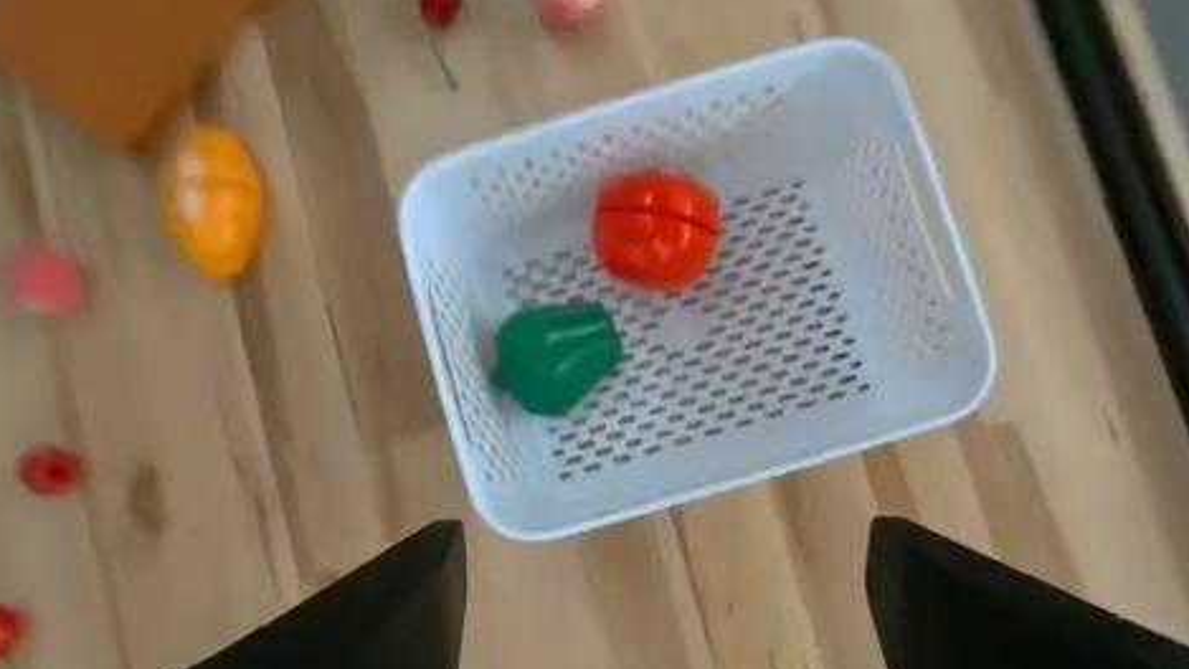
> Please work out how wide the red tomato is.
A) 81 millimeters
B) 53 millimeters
B
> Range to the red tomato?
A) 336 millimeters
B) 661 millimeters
A
